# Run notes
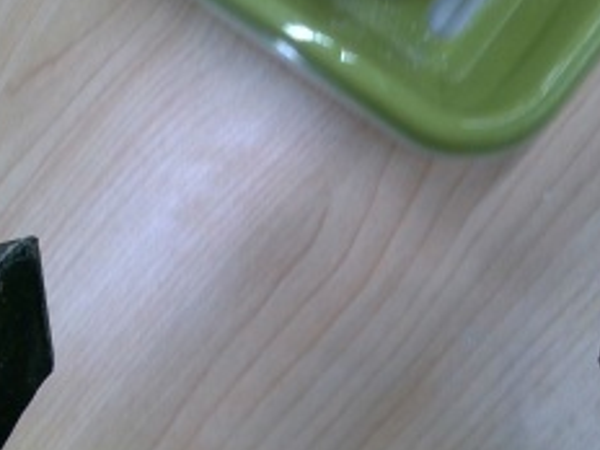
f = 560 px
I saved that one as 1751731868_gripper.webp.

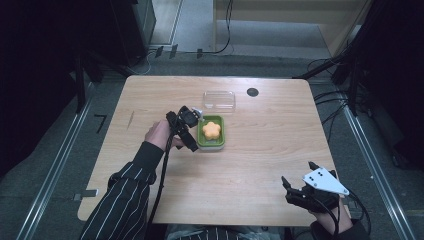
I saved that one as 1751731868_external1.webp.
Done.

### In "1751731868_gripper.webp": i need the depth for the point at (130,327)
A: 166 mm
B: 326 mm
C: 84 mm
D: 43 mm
A

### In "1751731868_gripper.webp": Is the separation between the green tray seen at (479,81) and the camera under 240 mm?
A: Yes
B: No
A

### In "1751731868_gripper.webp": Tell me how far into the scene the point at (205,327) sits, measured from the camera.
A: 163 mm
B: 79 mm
A

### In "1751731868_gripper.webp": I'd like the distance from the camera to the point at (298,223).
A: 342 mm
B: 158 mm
B

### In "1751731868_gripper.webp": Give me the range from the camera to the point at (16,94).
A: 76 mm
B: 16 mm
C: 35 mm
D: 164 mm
D

